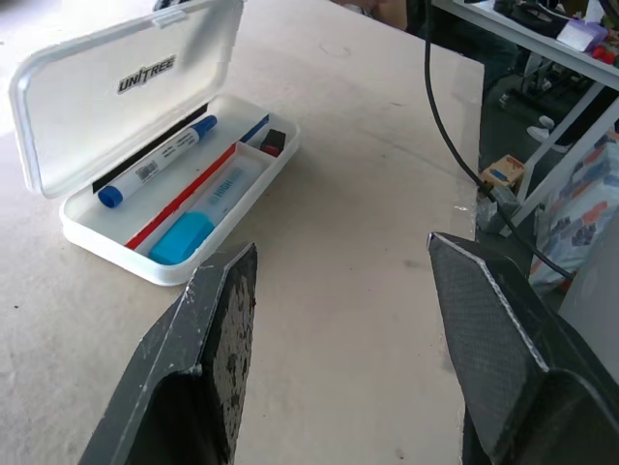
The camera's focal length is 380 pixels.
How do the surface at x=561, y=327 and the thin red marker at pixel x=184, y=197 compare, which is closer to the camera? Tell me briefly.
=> The surface at x=561, y=327 is nearer the lens.
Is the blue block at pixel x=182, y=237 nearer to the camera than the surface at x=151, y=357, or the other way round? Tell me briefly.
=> The surface at x=151, y=357.
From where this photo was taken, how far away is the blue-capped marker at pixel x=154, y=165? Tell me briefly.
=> Approximately 10.3 inches.
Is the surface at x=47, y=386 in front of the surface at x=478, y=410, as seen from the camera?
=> No
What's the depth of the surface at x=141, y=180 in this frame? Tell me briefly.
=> Depth: 10.0 inches.
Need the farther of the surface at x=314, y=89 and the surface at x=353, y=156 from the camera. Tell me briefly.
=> It would be the surface at x=314, y=89.
